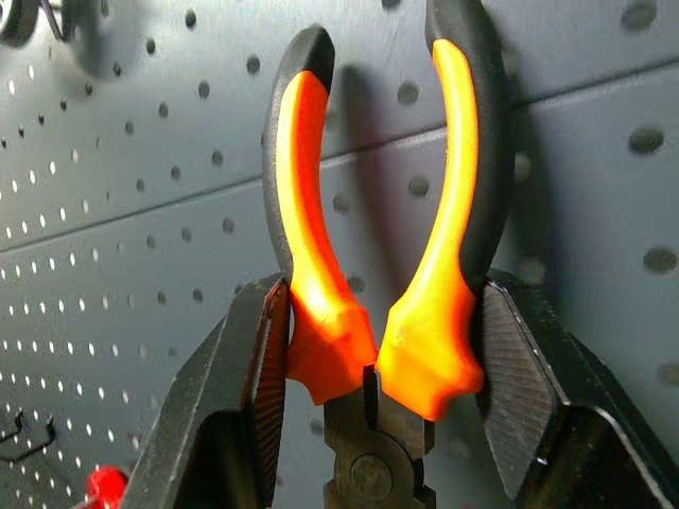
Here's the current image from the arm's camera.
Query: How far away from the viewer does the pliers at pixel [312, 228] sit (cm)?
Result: Looks like 9.0 centimeters.
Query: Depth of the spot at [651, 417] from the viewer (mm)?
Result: Close to 96 millimeters.
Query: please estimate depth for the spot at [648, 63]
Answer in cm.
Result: 8.5 centimeters or so.
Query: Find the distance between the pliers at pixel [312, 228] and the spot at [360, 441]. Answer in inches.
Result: About 1.8 inches apart.
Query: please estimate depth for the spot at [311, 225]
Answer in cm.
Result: Somewhere near 9.0 centimeters.
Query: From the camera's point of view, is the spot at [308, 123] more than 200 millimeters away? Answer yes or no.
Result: no
